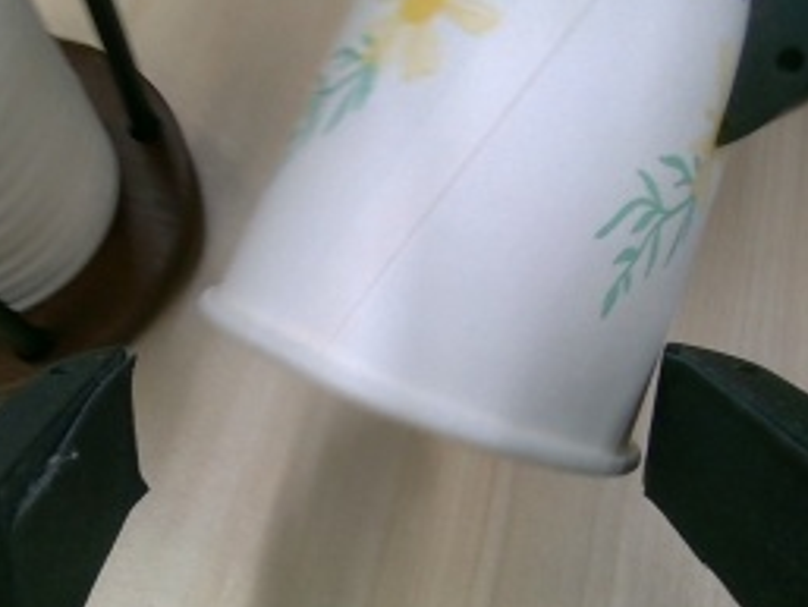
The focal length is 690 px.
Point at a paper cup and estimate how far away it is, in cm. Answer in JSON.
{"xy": [460, 268], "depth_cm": 7.4}
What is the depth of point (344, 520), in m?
0.157
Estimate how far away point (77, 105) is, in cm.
15.1
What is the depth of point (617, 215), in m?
0.077
